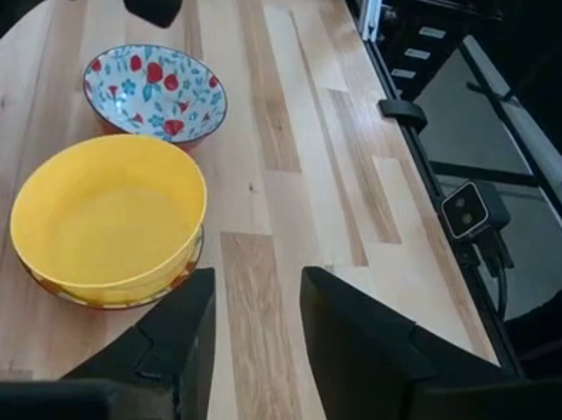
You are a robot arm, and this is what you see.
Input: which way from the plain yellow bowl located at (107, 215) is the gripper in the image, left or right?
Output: right
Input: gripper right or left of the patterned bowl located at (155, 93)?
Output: right
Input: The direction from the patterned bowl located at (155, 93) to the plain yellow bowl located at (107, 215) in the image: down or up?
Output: down
